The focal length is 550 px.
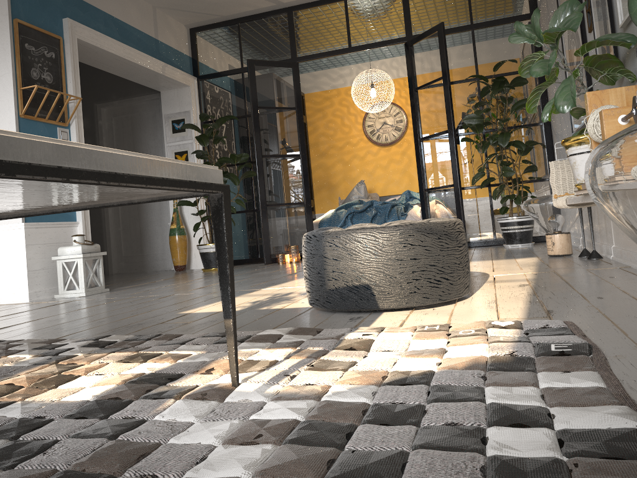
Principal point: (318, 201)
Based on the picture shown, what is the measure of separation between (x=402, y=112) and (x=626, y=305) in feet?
23.3

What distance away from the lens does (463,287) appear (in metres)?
2.25

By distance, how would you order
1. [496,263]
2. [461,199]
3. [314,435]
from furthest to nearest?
[461,199] → [496,263] → [314,435]

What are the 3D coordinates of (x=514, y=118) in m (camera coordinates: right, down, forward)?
(2.06, -0.87, 5.77)

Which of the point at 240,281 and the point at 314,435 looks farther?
the point at 240,281

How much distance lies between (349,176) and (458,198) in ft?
11.9

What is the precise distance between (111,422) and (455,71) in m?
5.56

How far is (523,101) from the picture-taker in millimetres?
5117

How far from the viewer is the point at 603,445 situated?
76cm

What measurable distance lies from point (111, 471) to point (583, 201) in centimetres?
225

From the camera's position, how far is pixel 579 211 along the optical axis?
3.66 meters

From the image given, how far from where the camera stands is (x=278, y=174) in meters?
6.24

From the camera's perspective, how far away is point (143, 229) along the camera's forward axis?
732cm

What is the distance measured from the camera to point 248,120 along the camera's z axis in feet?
21.9

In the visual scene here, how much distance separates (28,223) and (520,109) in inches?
175

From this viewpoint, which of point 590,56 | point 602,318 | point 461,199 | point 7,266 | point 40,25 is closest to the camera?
point 602,318

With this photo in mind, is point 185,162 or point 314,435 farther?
point 185,162

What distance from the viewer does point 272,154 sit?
623 centimetres

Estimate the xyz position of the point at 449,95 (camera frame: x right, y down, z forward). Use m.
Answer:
(1.32, -1.06, 5.53)

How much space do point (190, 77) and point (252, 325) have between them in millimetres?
5154

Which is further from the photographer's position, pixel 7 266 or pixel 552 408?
pixel 7 266

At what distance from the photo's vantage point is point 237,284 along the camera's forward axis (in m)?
4.04

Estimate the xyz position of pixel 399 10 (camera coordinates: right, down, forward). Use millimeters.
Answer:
(900, -2134, 6148)
